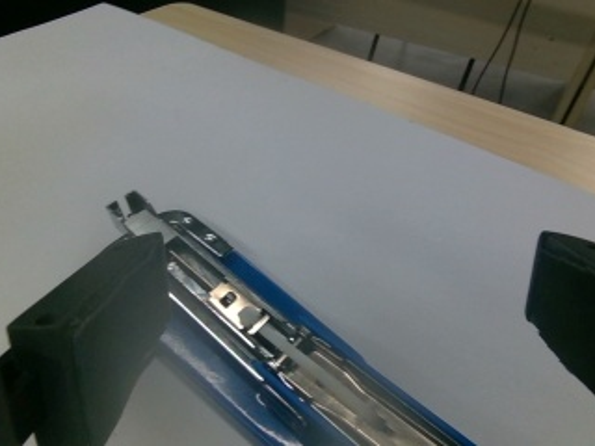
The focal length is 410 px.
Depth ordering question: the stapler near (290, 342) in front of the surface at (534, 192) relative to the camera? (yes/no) yes
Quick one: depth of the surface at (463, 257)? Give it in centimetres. 20.4 cm
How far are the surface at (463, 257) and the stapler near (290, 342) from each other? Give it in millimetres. 110 mm
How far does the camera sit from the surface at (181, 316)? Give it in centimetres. 17.0 cm
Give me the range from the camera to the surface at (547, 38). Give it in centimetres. 111.0 cm
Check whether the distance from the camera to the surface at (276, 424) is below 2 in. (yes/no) no
